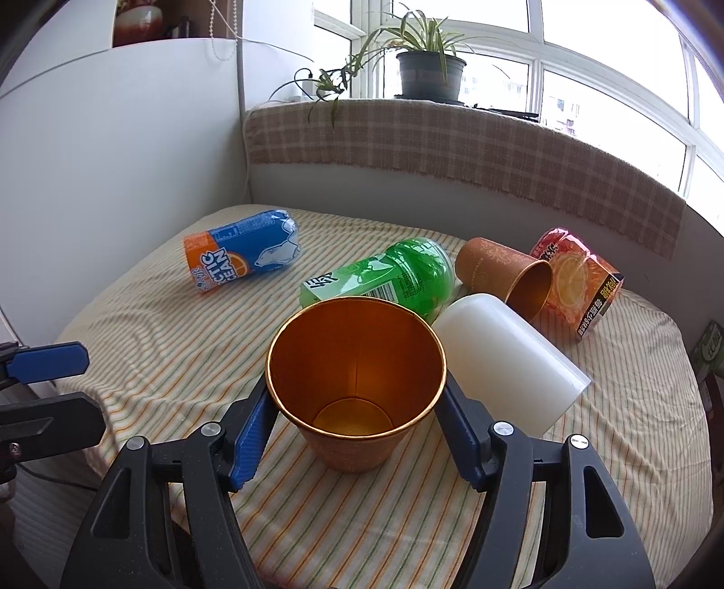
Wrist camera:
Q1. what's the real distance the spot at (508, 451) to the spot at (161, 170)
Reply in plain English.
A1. The 3D distance between the spot at (508, 451) and the spot at (161, 170) comes to 22.7 inches.

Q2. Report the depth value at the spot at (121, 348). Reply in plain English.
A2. The depth of the spot at (121, 348) is 7.9 inches.

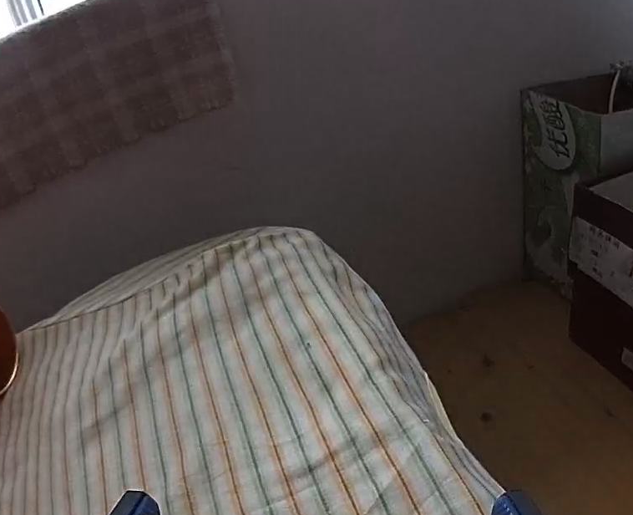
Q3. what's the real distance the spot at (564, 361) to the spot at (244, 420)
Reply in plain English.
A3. The 3D distance between the spot at (564, 361) and the spot at (244, 420) comes to 16.3 inches.

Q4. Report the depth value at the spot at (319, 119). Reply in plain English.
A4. The depth of the spot at (319, 119) is 17.3 inches.

